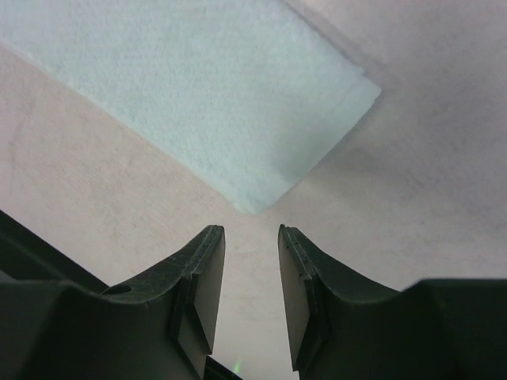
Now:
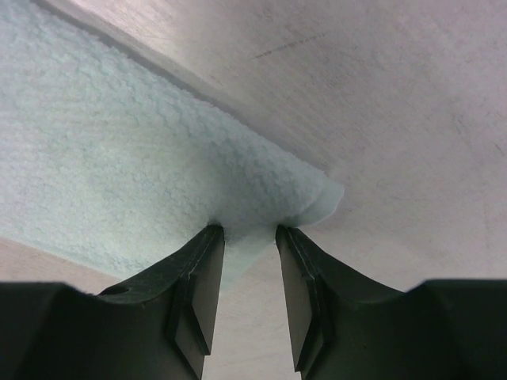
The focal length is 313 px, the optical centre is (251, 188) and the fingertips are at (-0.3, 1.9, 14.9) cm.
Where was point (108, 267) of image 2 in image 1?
[186, 161]
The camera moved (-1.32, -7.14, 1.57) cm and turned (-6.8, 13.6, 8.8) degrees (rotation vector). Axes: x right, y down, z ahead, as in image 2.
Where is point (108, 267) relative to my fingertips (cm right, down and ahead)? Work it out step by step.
Match in image 1: (186, 161)
Lens distortion: small
Without the rotation = (186, 161) rotated by (6.8, -13.6, -8.8) degrees = (94, 137)
Parallax in y = 137 − 267 = -130 px
Pixels from centre = 137 − 188 = -51 px
Depth = (focal length × move down − pixels from centre × move ahead) / parallax = (313 × (-7.14) − (-51) × 1.57) / (-130) = (-2234.82 − (-80.07)) / (-130) = -2154.75 / (-130) = 16.6 cm
Right of the camera ≈ -7.7 cm
Down from the camera ≈ 4.2 cm
From the fingertips = (right, down, depth) − fingertips = (-7.7, 4.2, 16.6) − (-0.3, 1.9, 14.9) = (-7.4, 2.3, 1.7) cm
Between the fingers? no
